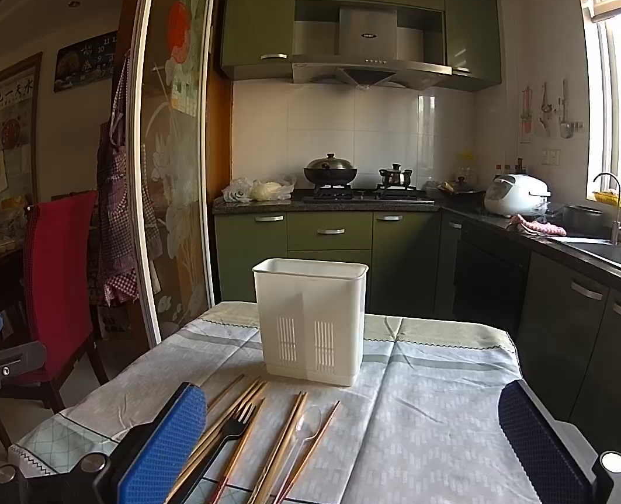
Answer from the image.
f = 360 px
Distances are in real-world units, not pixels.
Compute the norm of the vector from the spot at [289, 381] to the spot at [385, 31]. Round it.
86 inches
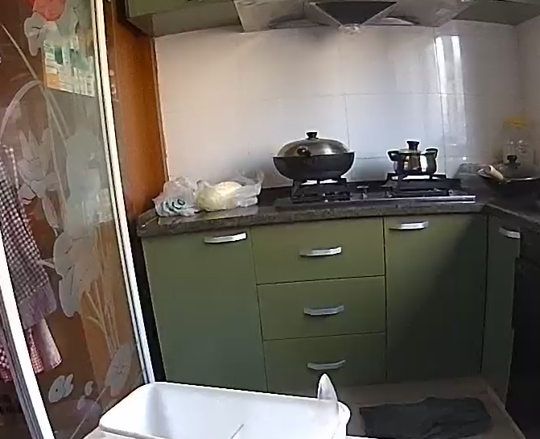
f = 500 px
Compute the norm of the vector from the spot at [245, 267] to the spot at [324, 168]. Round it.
19 inches
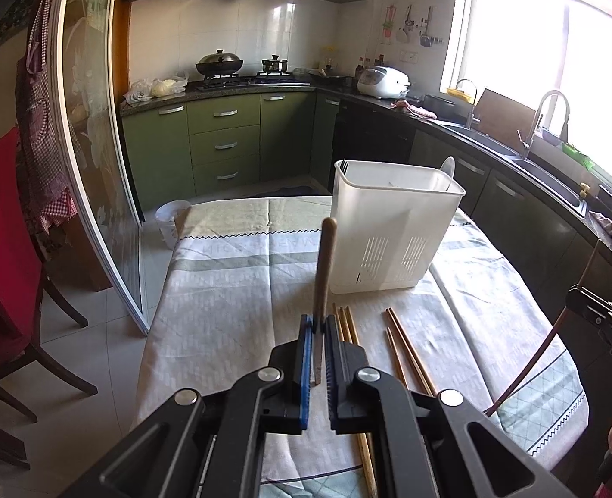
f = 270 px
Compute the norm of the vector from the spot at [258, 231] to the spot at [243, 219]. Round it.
2 inches
